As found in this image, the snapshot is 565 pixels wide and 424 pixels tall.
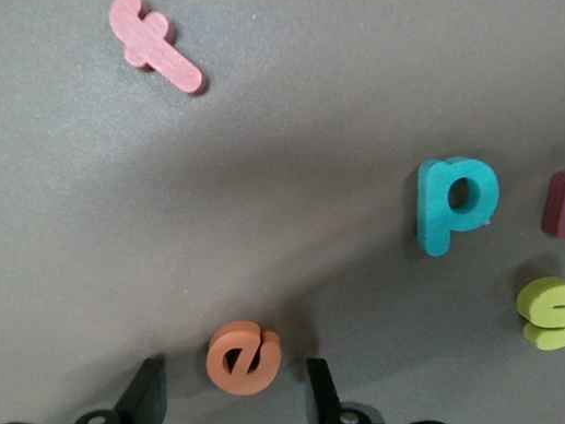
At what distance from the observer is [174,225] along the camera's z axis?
14.0 centimetres

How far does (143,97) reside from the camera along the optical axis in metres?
0.13

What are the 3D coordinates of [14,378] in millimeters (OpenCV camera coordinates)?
(-97, 60, 146)

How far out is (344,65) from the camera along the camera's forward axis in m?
0.14

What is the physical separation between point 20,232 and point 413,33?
0.14m

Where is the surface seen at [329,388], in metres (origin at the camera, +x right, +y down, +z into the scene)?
(0.015, 0.056, 0.134)

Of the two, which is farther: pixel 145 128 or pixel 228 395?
pixel 228 395

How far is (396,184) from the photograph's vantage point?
0.14 meters

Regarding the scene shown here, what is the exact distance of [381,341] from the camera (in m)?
0.15

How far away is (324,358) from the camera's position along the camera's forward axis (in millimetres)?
154

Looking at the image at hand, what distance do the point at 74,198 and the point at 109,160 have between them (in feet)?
0.06

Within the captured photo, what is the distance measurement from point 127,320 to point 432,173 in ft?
0.37

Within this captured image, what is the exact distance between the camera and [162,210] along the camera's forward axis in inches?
5.47

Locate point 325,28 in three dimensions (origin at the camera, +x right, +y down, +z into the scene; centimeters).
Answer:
(1.3, -5.7, 13.2)

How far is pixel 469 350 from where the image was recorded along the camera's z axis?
15.9 centimetres

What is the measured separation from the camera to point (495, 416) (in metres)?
0.17

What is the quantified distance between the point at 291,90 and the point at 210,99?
0.03m

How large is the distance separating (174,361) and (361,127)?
0.10m

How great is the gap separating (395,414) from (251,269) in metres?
0.08
